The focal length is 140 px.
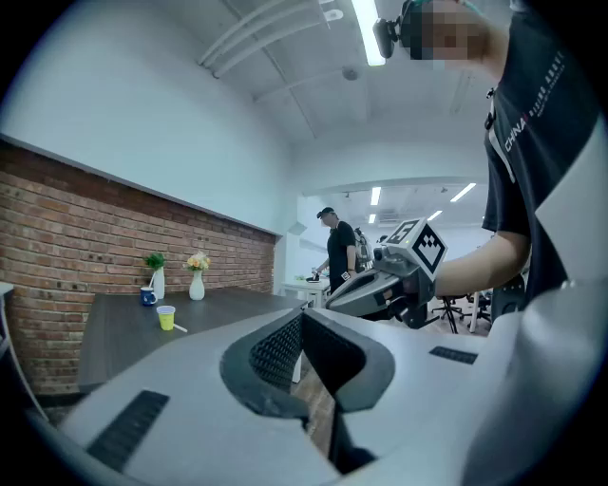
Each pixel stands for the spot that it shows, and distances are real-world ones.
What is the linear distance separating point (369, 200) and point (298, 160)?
9.596 ft

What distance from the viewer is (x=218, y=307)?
758mm

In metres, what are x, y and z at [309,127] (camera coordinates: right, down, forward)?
(0.095, -1.900, 2.053)

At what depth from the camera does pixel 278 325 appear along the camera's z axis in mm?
83

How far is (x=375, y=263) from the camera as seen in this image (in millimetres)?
224

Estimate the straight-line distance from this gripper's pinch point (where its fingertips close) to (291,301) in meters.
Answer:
1.045

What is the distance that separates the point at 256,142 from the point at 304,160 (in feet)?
3.050

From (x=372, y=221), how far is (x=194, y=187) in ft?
18.863

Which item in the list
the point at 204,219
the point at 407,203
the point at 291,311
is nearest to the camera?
the point at 291,311

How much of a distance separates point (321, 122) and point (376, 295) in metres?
2.754

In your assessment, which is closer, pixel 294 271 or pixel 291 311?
pixel 291 311

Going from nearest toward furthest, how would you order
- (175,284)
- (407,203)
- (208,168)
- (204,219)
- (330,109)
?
(175,284) < (208,168) < (204,219) < (330,109) < (407,203)

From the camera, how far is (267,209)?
1.808 metres

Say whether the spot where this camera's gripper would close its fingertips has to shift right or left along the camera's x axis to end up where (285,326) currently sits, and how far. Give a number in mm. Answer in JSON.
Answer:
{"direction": "left", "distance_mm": 20}

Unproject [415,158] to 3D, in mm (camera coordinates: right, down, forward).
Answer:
(1522, -1107, 1503)

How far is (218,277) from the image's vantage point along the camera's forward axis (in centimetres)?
124.3

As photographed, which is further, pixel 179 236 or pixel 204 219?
pixel 204 219

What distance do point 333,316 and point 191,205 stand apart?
1.272 metres

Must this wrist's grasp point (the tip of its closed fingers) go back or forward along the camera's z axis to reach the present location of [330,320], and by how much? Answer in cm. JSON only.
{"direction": "back", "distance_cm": 2.1}

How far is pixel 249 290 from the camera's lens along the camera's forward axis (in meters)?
1.279

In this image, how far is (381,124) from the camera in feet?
5.775

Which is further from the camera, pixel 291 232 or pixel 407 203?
pixel 407 203

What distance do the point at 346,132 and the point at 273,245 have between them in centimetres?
221.3

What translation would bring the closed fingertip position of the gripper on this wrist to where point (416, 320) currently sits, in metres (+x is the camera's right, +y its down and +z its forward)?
(0.162, 0.068, 0.057)

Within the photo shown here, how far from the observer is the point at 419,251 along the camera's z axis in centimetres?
15.3

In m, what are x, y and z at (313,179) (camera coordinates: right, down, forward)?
(0.162, -0.942, 2.132)

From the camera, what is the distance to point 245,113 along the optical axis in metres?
1.343
